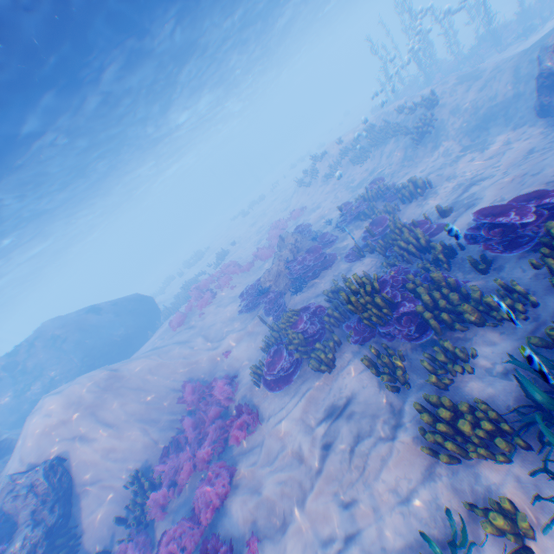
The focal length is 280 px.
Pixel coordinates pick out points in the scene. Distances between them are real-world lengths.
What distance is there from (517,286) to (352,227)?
9858 millimetres

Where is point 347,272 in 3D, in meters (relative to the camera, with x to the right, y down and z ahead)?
(2.95, -0.20, 11.58)

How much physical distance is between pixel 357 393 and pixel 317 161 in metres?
21.2

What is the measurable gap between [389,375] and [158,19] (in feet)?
56.2

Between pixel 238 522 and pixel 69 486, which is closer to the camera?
pixel 238 522

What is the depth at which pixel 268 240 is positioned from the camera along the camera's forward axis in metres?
21.9

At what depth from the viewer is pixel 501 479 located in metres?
4.20

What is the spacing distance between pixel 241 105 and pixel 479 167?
4693cm

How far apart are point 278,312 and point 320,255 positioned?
3.27 m

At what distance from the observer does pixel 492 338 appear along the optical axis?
209 inches

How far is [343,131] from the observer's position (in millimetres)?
39906

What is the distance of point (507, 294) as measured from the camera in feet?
18.3

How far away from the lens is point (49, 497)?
336 inches

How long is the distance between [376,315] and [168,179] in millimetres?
62719

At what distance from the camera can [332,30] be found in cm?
5325

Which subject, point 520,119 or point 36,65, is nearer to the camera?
point 36,65

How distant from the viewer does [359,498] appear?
545cm

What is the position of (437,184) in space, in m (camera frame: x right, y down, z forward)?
(7.03, -4.04, 12.13)

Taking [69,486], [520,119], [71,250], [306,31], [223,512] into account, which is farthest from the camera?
[71,250]

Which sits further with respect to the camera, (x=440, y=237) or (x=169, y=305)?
(x=169, y=305)

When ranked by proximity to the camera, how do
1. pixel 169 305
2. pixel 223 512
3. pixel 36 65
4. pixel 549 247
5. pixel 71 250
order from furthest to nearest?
pixel 71 250 → pixel 169 305 → pixel 36 65 → pixel 223 512 → pixel 549 247

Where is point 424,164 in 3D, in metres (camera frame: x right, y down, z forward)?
(7.74, -5.92, 14.52)

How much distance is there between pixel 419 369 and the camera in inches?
245
